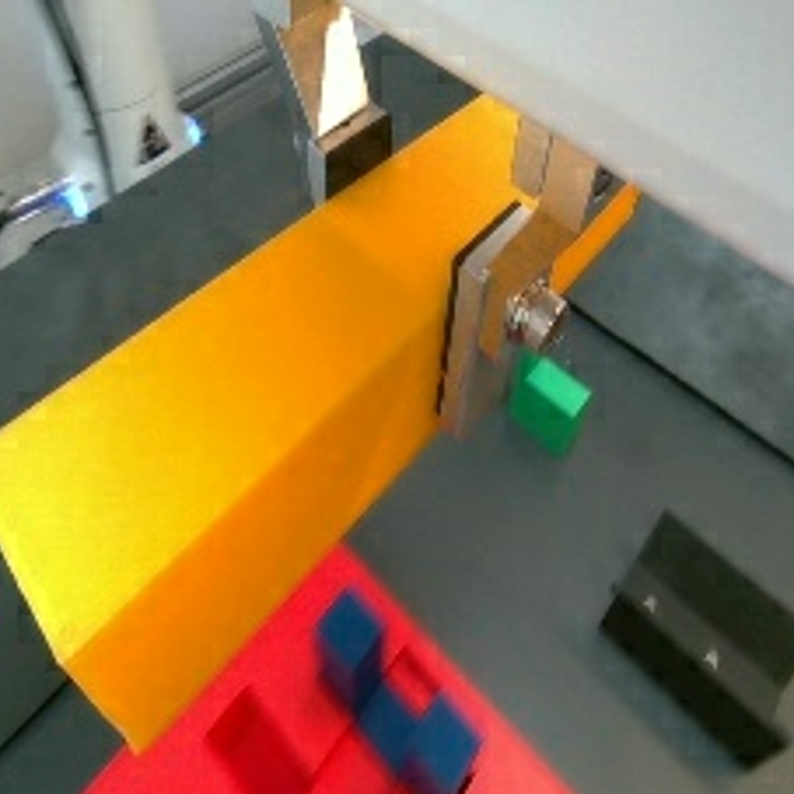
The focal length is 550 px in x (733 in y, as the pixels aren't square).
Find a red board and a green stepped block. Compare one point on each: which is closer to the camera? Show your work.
Red board: at (271, 788), depth ≈ 36.2 cm
Green stepped block: at (547, 403), depth ≈ 48.6 cm
Comparison: 36.2 < 48.6
Answer: red board
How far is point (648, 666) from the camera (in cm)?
40.6
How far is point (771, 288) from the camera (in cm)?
50.4
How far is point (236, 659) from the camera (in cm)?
35.9
